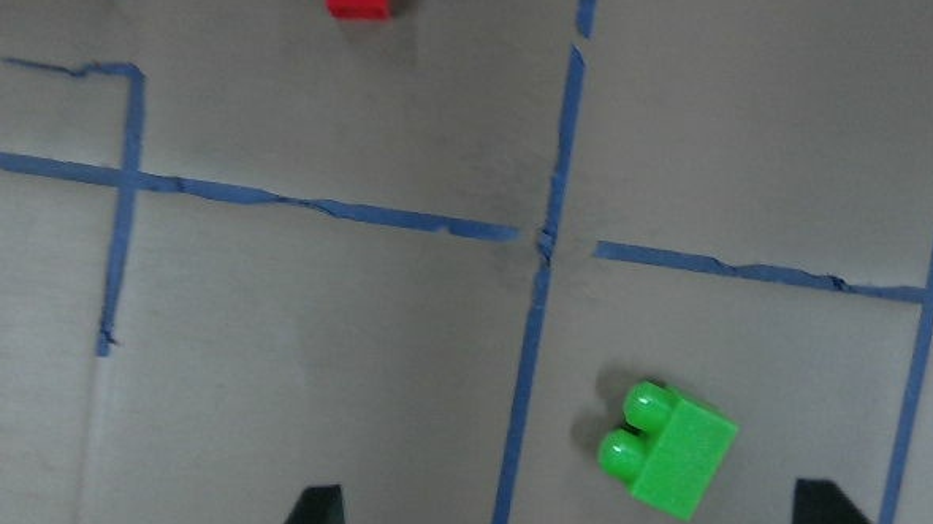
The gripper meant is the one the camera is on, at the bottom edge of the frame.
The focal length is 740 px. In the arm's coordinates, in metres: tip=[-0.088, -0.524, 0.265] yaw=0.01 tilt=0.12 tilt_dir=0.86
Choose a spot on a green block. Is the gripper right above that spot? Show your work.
Green block: at (667, 463)
Going straight down, the gripper lands at: (497, 322)
Error right in the image ~ 0.091 m
Error up in the image ~ -0.078 m
Image right, in the arm's axes = (cos(yaw), sin(yaw)) = (cos(0.01), sin(0.01)) = (1.000, 0.010)
Image up, in the arm's axes = (-sin(yaw), cos(yaw)) = (-0.010, 1.000)
Move = error right * image right + error up * image up = 0.091 * (1.000, 0.010) + (-0.078) * (-0.010, 1.000) = (0.092, -0.077) m
Goal = tip + move = (-0.088, -0.524) + (0.092, -0.077) = (0.004, -0.601) m
Distance to move = sqrt(0.092**2 + (-0.077)**2) = 0.120 m
Lined up (within 0.02 m)? 0.120 >= 0.02, so no
